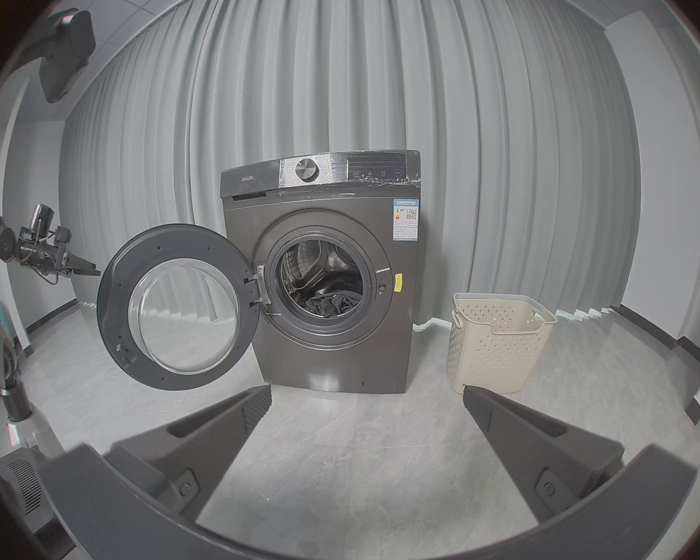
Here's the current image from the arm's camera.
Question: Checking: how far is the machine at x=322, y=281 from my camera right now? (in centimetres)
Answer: 91.5

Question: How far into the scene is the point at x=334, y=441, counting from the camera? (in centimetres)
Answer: 56.6

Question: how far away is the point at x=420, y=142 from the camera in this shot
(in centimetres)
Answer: 89.0

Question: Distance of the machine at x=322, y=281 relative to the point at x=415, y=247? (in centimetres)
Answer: 49.1

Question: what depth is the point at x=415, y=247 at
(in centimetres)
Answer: 53.7

